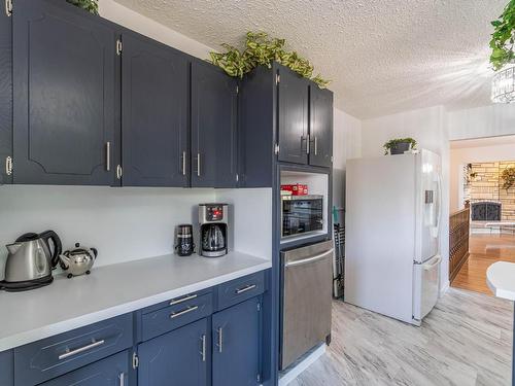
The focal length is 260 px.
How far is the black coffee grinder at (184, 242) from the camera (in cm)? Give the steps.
Edge pixels: (184, 223), (184, 256)
Actual size ≈ 24.0 cm
Size in pixels = 256 - 223 = 33 px
Depth = focal length · actual size / size in pixels = 260 · 24.0 / 33 = 189.1 cm
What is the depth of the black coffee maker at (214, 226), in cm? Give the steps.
Edge pixels: (213, 203), (213, 257)
Actual size ≈ 40.0 cm
Size in pixels = 257 - 203 = 54 px
Depth = focal length · actual size / size in pixels = 260 · 40.0 / 54 = 192.6 cm
